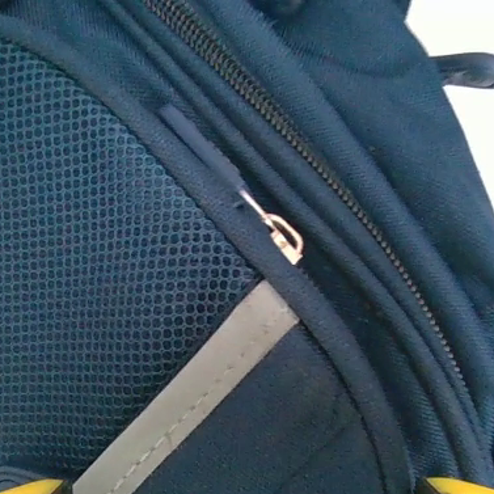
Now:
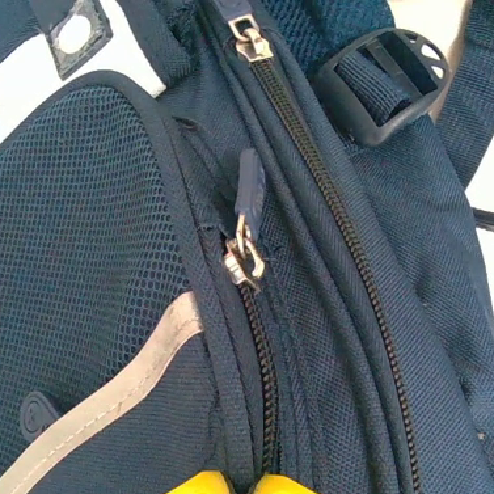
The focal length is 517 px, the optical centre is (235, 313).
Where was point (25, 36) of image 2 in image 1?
out of view
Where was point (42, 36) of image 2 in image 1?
out of view
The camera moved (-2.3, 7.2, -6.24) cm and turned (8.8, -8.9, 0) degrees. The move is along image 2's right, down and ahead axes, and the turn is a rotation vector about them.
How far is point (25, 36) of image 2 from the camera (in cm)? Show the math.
Same point in image 1: out of view, so can't triangulate
Estimated depth ~ 20.0 cm
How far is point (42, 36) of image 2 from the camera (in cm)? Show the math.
Same point in image 1: out of view, so can't triangulate
Estimated depth ~ 19.5 cm
